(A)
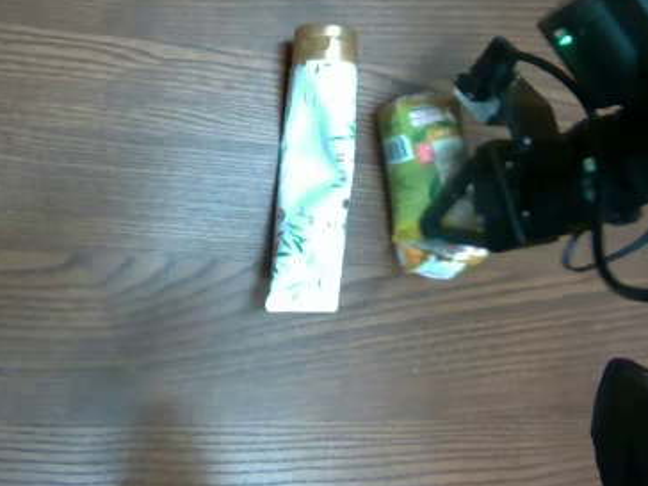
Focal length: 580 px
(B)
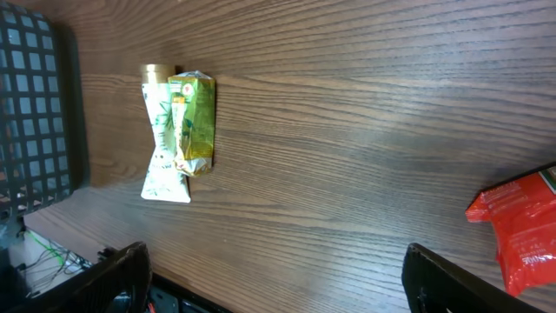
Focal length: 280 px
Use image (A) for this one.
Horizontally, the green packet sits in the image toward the right.
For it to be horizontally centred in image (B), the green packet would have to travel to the right.
